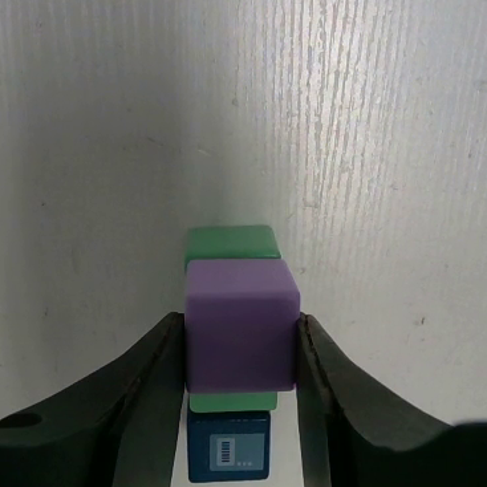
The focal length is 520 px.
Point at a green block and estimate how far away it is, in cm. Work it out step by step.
Pixel: (251, 240)
Edge pixels: (187, 248), (275, 239)
Span in pixels = √((275 − 187)² + (248 − 239)²) = 88 px
True span ≈ 2.9 cm
Depth = focal length × true span ÷ span in pixels = 520 × 2.9 ÷ 88 = 17.1 cm
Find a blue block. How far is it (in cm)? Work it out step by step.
Pixel: (227, 442)
Edge pixels: (187, 445), (268, 445)
Span in pixels = 268 − 187 = 81 px
True span ≈ 2.9 cm
Depth = focal length × true span ÷ span in pixels = 520 × 2.9 ÷ 81 = 18.6 cm
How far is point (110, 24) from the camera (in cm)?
16.2
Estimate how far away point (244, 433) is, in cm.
18.3
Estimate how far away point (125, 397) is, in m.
0.086
